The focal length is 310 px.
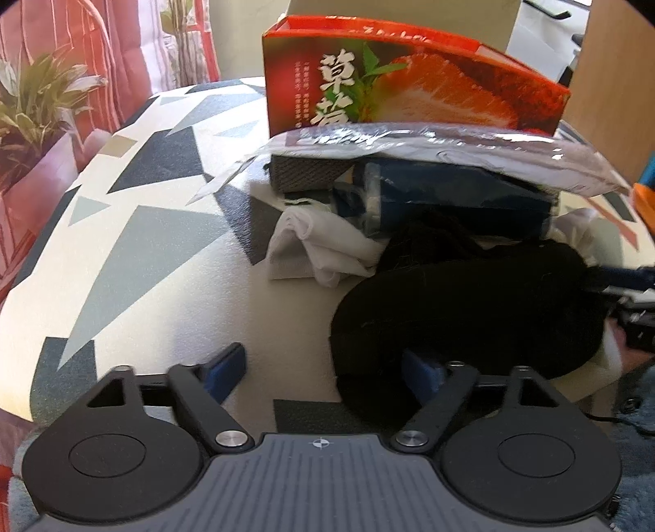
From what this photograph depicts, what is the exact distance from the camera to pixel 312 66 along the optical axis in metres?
0.206

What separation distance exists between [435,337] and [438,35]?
1.479 feet

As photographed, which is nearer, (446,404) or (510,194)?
(446,404)

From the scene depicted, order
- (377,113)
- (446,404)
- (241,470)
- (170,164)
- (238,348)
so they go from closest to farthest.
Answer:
(241,470), (446,404), (238,348), (377,113), (170,164)

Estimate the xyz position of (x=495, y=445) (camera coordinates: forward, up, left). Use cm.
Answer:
(5.2, -3.7, -3.8)

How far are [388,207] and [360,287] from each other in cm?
4.8

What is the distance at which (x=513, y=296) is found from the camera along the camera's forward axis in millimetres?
138

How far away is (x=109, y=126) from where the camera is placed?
0.355m

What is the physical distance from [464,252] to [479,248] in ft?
0.045

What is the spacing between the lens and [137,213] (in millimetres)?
237

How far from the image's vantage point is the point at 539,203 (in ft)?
0.508

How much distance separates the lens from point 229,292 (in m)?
0.189

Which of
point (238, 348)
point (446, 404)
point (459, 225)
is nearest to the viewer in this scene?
point (446, 404)

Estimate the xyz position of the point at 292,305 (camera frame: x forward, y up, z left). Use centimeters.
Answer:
(18.4, -1.7, 1.7)

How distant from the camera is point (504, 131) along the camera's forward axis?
0.145m

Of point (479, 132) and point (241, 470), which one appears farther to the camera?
point (479, 132)

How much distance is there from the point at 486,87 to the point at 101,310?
1.199ft

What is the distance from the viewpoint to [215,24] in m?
1.103

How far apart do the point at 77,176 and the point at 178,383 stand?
392 millimetres

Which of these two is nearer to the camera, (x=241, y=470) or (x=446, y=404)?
(x=241, y=470)

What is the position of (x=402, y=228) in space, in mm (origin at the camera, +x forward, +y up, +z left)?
(166, 27, -46)

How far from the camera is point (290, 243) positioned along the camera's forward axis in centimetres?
17.3

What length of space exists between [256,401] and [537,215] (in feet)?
0.666
